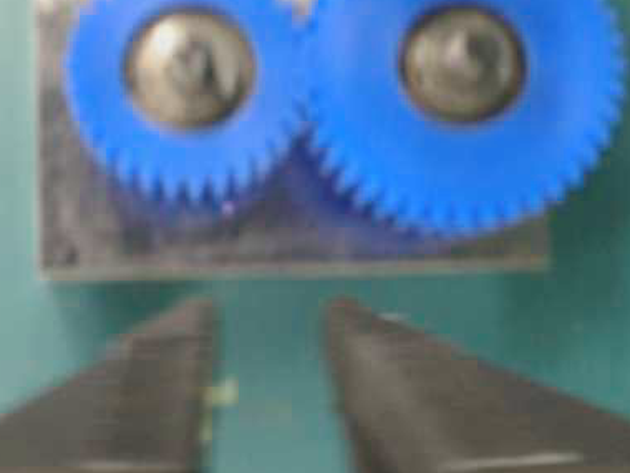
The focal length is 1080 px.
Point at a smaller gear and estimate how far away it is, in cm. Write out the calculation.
Position in the image: (184, 57)
Edges: (67, 77), (295, 77)
Size in the image = 295 - 67 = 228 px
Actual size ≈ 5.8 cm
Depth = focal length * actual size / size in the image = 1080 * 5.8 / 228 = 27.5 cm
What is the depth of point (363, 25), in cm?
27.6
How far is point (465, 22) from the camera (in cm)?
27.6
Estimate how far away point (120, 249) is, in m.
0.314
